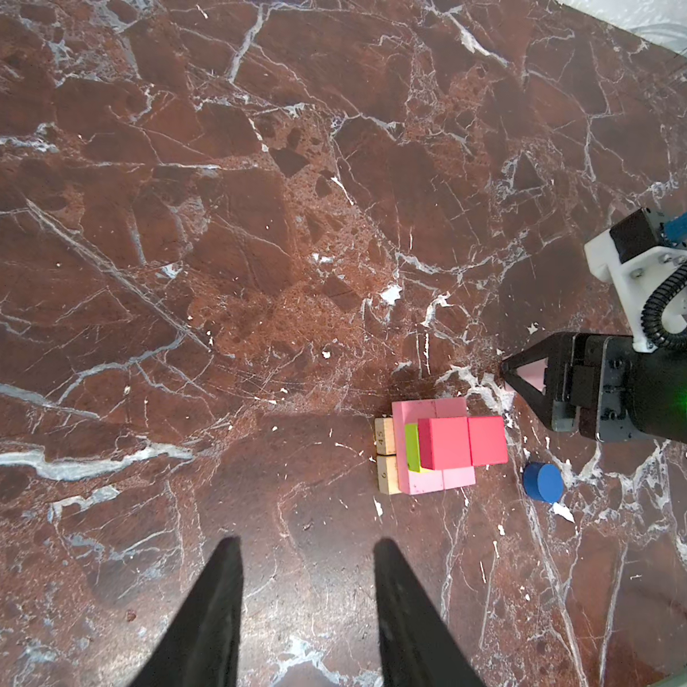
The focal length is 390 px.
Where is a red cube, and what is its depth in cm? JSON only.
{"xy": [443, 434], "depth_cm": 24.9}
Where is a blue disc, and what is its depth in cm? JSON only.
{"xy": [543, 481], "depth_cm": 32.9}
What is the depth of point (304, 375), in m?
0.286
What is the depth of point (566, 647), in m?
0.327
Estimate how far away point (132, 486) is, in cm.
23.6
